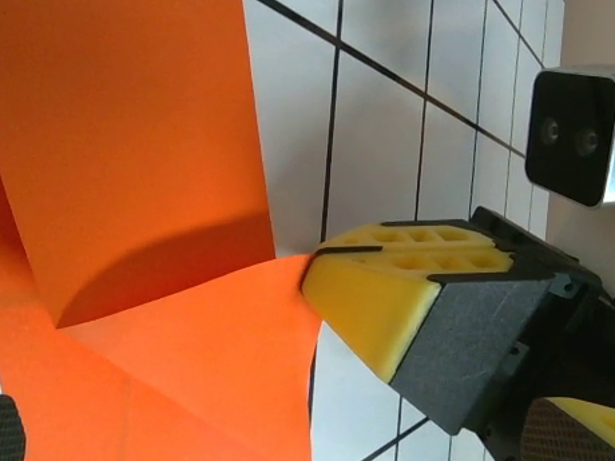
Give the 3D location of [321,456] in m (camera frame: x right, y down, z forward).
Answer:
(0.006, 0.103, 0.242)

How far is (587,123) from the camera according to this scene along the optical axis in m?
0.172

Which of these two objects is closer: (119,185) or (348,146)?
(119,185)

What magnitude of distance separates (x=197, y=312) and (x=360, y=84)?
0.464 feet

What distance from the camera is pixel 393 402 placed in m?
0.306

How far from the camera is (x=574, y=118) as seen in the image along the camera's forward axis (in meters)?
0.177

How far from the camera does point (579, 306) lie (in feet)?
0.557

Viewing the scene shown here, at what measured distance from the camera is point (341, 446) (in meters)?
0.257

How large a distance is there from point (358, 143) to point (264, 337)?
112mm

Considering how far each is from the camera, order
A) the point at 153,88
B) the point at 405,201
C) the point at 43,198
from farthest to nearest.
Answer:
the point at 405,201 → the point at 153,88 → the point at 43,198

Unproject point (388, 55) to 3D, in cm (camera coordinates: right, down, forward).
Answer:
(4.0, -8.7, 26.7)

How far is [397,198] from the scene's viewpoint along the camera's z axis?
0.949 feet

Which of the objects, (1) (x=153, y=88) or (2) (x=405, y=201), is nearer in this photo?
(1) (x=153, y=88)

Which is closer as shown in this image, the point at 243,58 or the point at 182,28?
the point at 182,28

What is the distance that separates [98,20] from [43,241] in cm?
5.7

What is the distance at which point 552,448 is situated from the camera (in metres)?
0.089

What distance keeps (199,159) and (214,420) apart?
86 mm

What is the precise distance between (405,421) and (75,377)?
0.237m

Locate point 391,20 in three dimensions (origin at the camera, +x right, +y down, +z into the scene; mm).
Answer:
(41, -105, 267)

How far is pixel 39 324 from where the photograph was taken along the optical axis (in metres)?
0.123

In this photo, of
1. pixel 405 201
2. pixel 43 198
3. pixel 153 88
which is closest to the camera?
pixel 43 198

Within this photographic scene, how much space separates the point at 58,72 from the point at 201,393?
0.103 meters

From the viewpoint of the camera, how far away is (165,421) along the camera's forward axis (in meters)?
0.159
